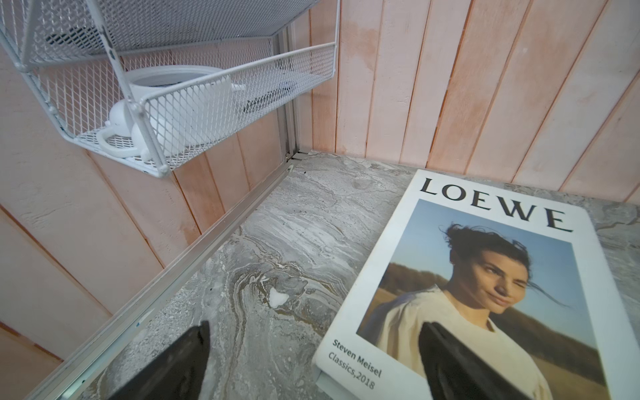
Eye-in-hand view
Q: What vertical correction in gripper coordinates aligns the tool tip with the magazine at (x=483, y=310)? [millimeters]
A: It's 50 millimeters down in the gripper's frame.
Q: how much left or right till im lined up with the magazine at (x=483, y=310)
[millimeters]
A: It comes to 123 millimeters to the right.
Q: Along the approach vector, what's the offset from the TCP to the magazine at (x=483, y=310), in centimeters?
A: About 5.0 centimeters, forward only.
